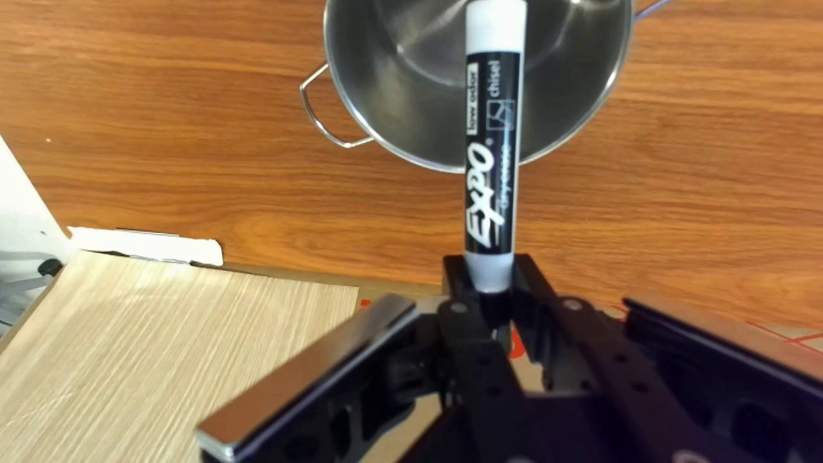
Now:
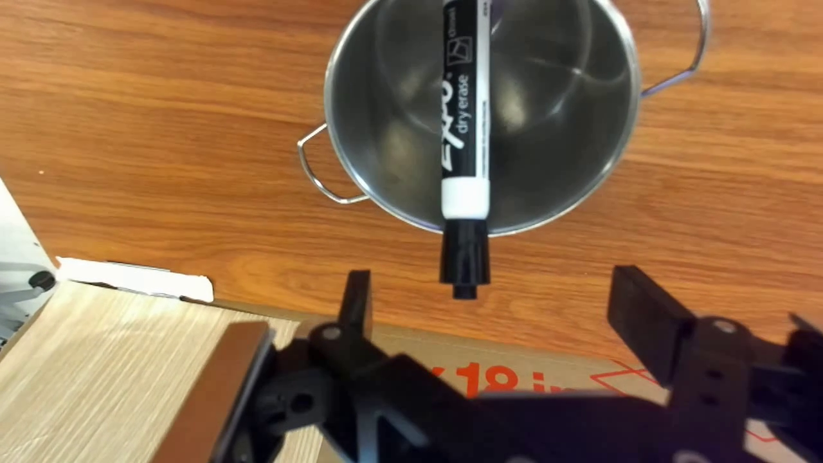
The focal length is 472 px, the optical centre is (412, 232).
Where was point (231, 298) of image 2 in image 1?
[240, 260]
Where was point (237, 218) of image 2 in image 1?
[243, 178]
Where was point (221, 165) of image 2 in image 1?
[224, 124]
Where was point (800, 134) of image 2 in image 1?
[795, 63]
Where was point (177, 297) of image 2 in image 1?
[187, 262]
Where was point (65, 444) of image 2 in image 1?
[90, 400]
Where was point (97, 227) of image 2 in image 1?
[106, 195]
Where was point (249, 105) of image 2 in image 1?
[250, 60]
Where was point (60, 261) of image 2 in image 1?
[72, 231]
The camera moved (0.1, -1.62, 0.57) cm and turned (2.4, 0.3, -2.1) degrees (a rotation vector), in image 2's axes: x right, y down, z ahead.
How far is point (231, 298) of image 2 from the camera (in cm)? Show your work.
Match in image 1: (240, 260)
Lens distortion: small
With the camera's turn undone = (240, 260) rotated by (-2.4, -0.3, 2.1) degrees = (235, 274)
Parallax in y = 274 − 298 = -24 px
Pixels from centre = 274 − 232 = 42 px
Depth = (focal length × move down − pixels from centre × move ahead) / parallax = (472 × (-1.62) − 42 × 0.57) / (-24) = (-764.64 − 23.94) / (-24) = -788.58 / (-24) = 32.9 cm
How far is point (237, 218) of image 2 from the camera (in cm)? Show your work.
Match in image 1: (243, 178)
Lens distortion: small
With the camera's turn undone = (243, 178) rotated by (-2.4, -0.3, 2.1) degrees = (243, 192)
Parallax in y = 192 − 218 = -26 px
Pixels from centre = 192 − 232 = -40 px
Depth = (focal length × move down − pixels from centre × move ahead) / parallax = (472 × (-1.62) − (-40) × 0.57) / (-26) = (-764.64 − (-22.8)) / (-26) = -741.84 / (-26) = 28.5 cm
